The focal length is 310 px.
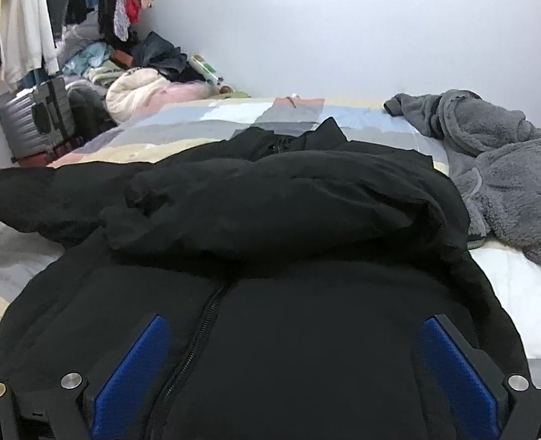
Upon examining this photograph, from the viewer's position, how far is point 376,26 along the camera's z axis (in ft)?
4.67

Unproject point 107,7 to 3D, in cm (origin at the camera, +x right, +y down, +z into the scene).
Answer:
(-101.4, -128.2, 133.5)

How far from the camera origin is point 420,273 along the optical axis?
0.27m

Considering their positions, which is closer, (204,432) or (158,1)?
(204,432)

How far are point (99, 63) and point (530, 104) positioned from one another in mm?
2731

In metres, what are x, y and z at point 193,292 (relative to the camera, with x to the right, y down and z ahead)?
(-0.074, 0.068, 0.279)

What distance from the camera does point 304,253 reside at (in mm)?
286

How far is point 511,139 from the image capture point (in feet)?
1.52

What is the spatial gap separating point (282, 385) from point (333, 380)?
1.42 inches

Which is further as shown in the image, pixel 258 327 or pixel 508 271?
pixel 508 271

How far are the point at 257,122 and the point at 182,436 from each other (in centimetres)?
76.4

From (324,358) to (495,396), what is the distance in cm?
16.3

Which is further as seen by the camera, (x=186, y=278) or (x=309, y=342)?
(x=186, y=278)

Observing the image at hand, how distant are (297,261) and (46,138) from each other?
1.80m

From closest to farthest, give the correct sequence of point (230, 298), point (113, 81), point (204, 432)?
point (204, 432) → point (230, 298) → point (113, 81)

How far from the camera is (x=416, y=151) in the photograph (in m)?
0.42

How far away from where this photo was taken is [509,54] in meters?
1.18

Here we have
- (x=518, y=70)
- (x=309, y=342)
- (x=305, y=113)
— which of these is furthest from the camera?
(x=518, y=70)

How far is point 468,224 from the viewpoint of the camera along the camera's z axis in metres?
0.29

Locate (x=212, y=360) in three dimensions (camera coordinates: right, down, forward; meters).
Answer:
(-0.044, 0.104, 0.210)

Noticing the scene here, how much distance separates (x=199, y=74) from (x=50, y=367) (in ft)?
6.53

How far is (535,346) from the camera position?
0.20 meters

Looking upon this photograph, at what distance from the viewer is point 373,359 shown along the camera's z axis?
202mm
